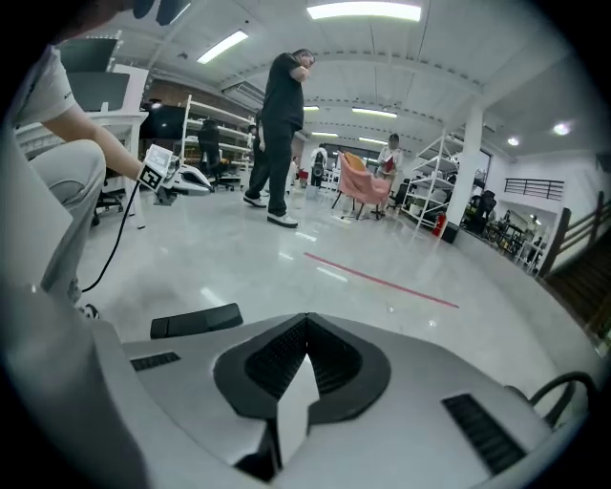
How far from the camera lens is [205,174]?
6.345ft

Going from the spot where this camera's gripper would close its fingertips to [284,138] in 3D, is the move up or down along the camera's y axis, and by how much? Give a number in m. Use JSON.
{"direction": "up", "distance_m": 0.819}

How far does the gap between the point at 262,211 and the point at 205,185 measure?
108.0 cm

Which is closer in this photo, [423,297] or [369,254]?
[423,297]

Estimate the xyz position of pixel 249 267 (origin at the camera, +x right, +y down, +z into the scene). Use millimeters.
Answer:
(-249, 106, 583)

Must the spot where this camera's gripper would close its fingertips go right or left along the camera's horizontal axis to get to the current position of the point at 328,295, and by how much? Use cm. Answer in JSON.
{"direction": "right", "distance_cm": 8.5}

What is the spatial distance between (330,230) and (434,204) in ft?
8.608

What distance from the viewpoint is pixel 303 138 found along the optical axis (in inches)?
203.21

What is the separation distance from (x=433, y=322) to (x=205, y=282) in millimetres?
908

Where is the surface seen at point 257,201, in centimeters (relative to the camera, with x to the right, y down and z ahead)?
(-57.7, -47.5, 154.8)

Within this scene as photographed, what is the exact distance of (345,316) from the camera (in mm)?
442

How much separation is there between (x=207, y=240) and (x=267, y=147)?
0.793 metres

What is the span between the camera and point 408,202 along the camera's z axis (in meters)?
3.548

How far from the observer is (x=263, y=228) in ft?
3.238

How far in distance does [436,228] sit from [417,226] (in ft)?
1.205

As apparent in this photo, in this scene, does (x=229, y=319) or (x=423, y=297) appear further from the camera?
(x=423, y=297)

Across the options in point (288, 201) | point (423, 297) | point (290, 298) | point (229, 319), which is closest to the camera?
point (229, 319)

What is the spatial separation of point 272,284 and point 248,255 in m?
0.225

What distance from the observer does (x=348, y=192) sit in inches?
74.69

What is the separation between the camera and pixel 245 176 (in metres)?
2.660

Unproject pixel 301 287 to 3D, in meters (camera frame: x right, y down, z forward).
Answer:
(-0.027, 0.172, 0.535)

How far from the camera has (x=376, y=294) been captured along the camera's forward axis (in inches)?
22.14

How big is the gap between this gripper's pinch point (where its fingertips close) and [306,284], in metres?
0.468

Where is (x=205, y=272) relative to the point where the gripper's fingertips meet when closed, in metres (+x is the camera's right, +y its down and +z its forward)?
(-0.397, 0.064, 0.387)

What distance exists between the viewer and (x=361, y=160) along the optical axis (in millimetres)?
1996

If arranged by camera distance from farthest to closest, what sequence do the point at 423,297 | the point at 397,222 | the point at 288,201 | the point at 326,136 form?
the point at 326,136, the point at 397,222, the point at 288,201, the point at 423,297

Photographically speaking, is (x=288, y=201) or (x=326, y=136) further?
(x=326, y=136)
